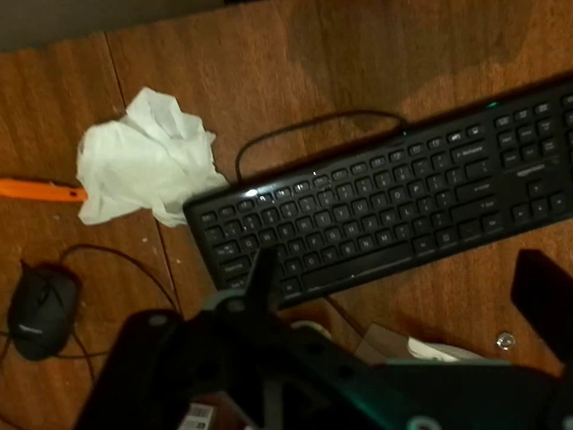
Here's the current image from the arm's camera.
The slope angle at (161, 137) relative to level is 11°.
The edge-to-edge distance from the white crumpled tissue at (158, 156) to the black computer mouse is 0.05 metres.
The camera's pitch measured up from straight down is 13°.
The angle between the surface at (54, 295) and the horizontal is 14°.
